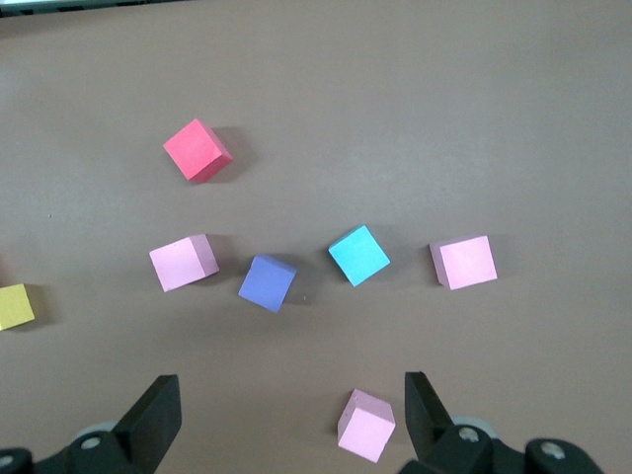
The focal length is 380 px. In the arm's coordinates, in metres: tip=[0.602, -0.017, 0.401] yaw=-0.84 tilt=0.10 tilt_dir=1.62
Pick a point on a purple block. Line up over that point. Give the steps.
Purple block: at (269, 278)
Where the gripper would land: (330, 265)
Gap right in the picture ~ -0.081 m
Gap up in the picture ~ -0.012 m
Picture right, in the arm's axes = (cos(yaw), sin(yaw)) = (cos(-0.84), sin(-0.84)) = (0.667, -0.745)
Picture up, in the arm's axes = (-sin(yaw), cos(yaw)) = (0.745, 0.667)
Move = gap right * picture right + gap up * picture up = -0.081 * (0.667, -0.745) + (-0.012) * (0.745, 0.667) = (-0.063, 0.052) m
Target = tip + move = (0.602, -0.017) + (-0.063, 0.052) = (0.539, 0.035) m
Length of the move = sqrt((-0.063)**2 + 0.052**2) = 0.082 m
Lined up to begin with (within 0.02 m)? 0.082 >= 0.02, so no
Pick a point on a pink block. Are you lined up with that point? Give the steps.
Pink block: at (196, 148)
Where the gripper would land: (330, 265)
Gap right in the picture ~ -0.176 m
Gap up in the picture ~ 0.163 m
Picture right, in the arm's axes = (cos(yaw), sin(yaw)) = (cos(-0.84), sin(-0.84)) = (0.667, -0.745)
Picture up, in the arm's axes = (-sin(yaw), cos(yaw)) = (0.745, 0.667)
Move = gap right * picture right + gap up * picture up = -0.176 * (0.667, -0.745) + 0.163 * (0.745, 0.667) = (0.004, 0.240) m
Target = tip + move = (0.602, -0.017) + (0.004, 0.240) = (0.606, 0.223) m
Length of the move = sqrt(0.004**2 + 0.240**2) = 0.240 m
Lined up (within 0.02 m)? 0.240 >= 0.02, so no
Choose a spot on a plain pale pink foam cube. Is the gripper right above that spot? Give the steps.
Plain pale pink foam cube: at (183, 262)
Where the gripper would land: (330, 265)
Gap right in the picture ~ -0.198 m
Gap up in the picture ~ 0.011 m
Picture right, in the arm's axes = (cos(yaw), sin(yaw)) = (cos(-0.84), sin(-0.84)) = (0.667, -0.745)
Picture up, in the arm's axes = (-sin(yaw), cos(yaw)) = (0.745, 0.667)
Move = gap right * picture right + gap up * picture up = -0.198 * (0.667, -0.745) + 0.011 * (0.745, 0.667) = (-0.124, 0.155) m
Target = tip + move = (0.602, -0.017) + (-0.124, 0.155) = (0.478, 0.138) m
Length of the move = sqrt((-0.124)**2 + 0.155**2) = 0.198 m
Lined up (within 0.02 m)? 0.198 >= 0.02, so no
